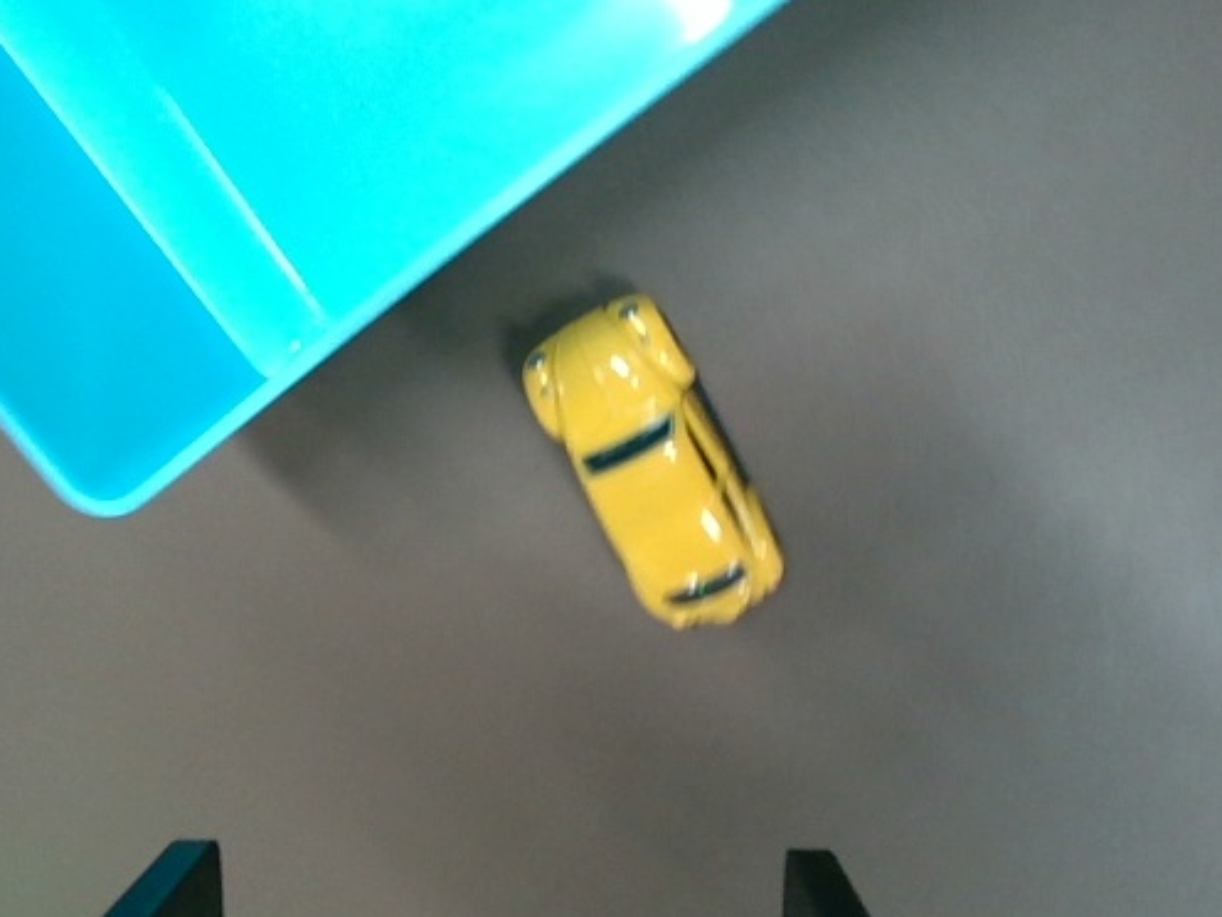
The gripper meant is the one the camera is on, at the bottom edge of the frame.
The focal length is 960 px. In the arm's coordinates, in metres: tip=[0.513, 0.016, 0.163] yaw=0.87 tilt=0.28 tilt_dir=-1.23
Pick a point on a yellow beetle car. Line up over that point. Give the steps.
Yellow beetle car: pixel (609, 383)
Going straight down, the gripper lands at: (605, 556)
Error right in the image ≈ 0.003 m
Error up in the image ≈ 0.064 m
Image right, in the arm's axes = (cos(yaw), sin(yaw)) = (cos(0.87), sin(0.87)) = (0.645, 0.764)
Image up, in the arm's axes = (-sin(yaw), cos(yaw)) = (-0.764, 0.645)
Move = error right × image right + error up × image up = 0.003 × (0.645, 0.764) + 0.064 × (-0.764, 0.645) = (-0.047, 0.044) m
New position = tip + move = (0.513, 0.016) + (-0.047, 0.044) = (0.466, 0.060) m
Distance to move = √((-0.047)² + 0.044²) = 0.064 m
Lined up already (within 0.02 m)? 0.064 ≥ 0.02, so no
